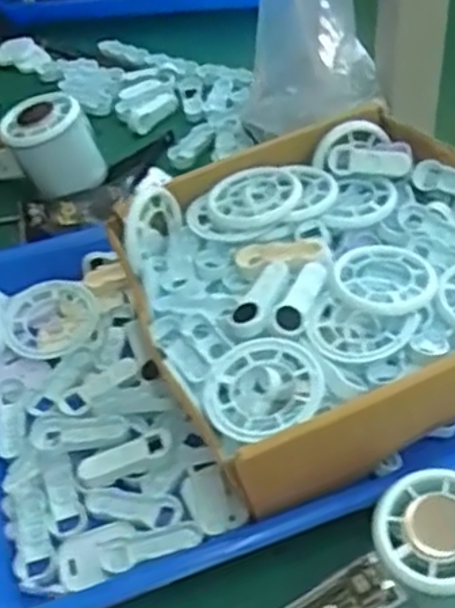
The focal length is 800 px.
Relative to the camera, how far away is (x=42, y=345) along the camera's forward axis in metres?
0.515

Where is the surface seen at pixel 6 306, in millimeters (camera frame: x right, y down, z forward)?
(-136, 1, 528)

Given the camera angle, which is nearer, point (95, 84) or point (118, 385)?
point (118, 385)

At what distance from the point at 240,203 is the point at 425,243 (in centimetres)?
11.4

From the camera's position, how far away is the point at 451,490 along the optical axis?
1.185 ft

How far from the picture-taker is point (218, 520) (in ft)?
1.403

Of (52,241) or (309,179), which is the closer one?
(309,179)

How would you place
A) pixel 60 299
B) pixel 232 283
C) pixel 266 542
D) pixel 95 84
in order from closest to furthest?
pixel 266 542 < pixel 232 283 < pixel 60 299 < pixel 95 84

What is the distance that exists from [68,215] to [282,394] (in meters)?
0.233

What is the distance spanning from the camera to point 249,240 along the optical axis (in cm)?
46.4

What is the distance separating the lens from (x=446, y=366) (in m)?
0.368

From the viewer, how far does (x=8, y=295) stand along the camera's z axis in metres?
0.540

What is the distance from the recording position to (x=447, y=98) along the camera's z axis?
1.297 metres

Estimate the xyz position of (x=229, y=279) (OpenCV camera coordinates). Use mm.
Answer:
(2, -14, 459)

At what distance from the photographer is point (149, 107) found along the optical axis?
668 mm

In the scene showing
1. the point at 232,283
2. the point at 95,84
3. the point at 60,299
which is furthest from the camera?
the point at 95,84

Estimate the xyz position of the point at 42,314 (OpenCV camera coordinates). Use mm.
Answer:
(-114, 6, 527)

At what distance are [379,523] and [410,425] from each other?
60mm

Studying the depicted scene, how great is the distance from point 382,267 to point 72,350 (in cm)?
19.7

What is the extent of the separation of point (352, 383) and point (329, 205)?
0.400 feet

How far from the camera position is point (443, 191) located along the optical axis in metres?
0.470

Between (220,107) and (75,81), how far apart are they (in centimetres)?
13.0

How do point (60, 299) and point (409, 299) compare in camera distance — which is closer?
point (409, 299)
